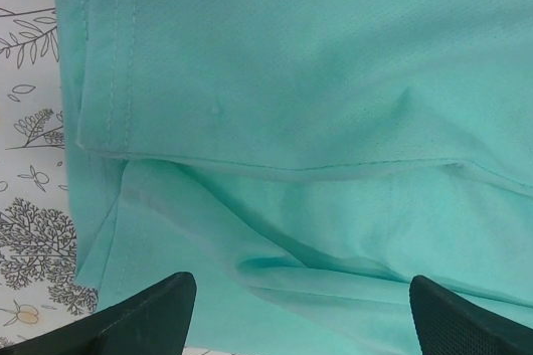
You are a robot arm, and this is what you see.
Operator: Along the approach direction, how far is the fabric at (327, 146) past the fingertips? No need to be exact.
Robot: 6 centimetres
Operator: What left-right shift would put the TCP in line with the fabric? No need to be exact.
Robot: Right by 1 centimetre
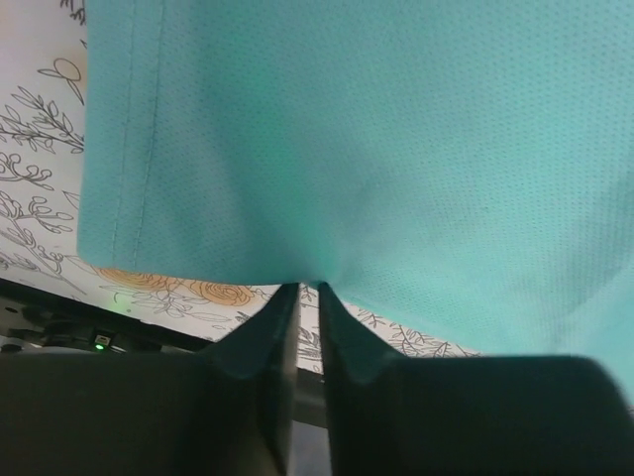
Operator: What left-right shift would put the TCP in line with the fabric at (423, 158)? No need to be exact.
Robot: Right by 3 centimetres
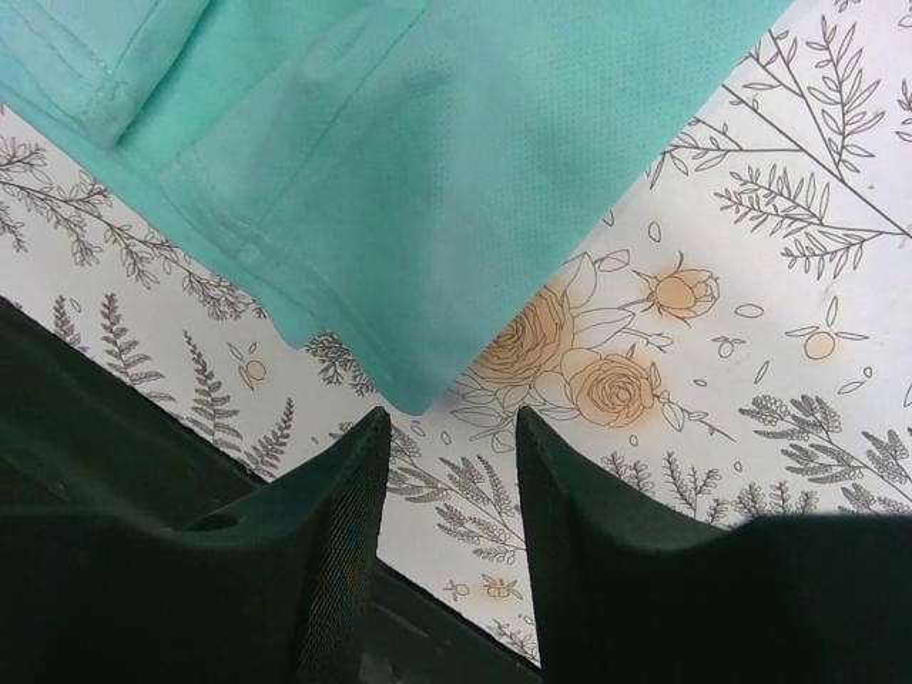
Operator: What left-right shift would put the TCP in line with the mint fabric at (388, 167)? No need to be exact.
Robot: Left by 2 centimetres
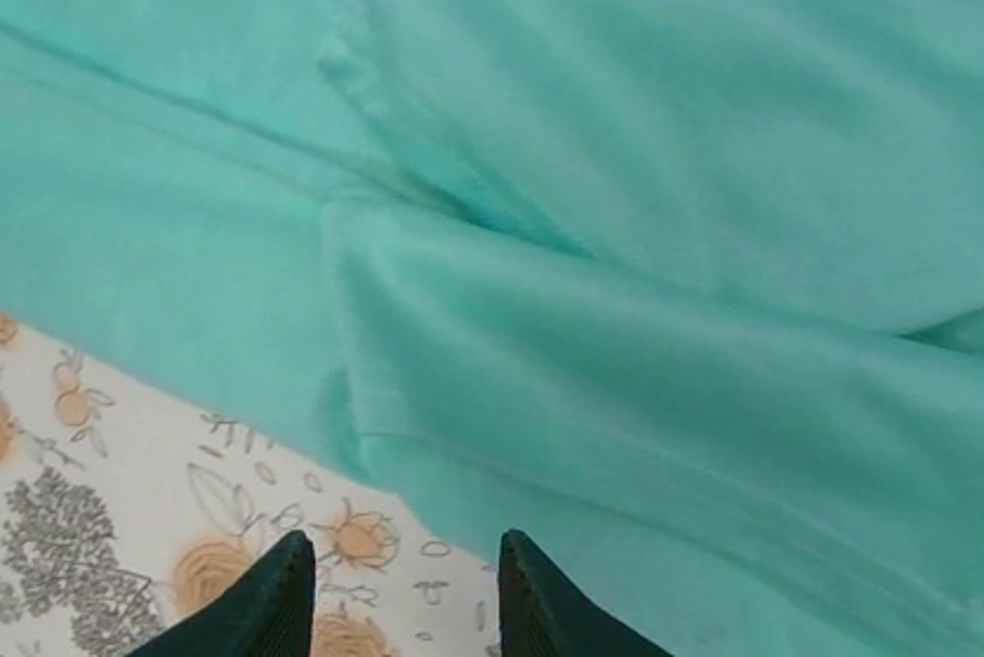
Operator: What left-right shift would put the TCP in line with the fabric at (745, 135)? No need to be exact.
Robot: Right by 7 centimetres
